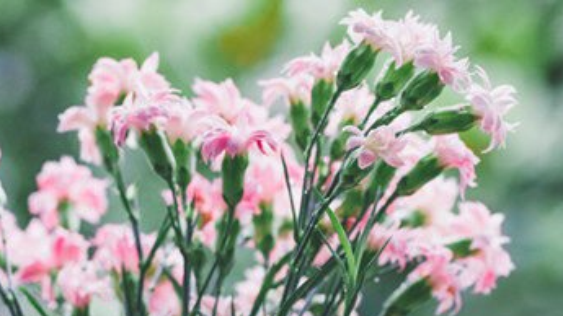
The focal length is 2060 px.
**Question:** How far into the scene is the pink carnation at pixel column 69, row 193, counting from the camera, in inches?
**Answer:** Roughly 39.0 in.

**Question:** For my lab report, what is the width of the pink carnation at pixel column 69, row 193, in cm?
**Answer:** Roughly 3.7 cm.

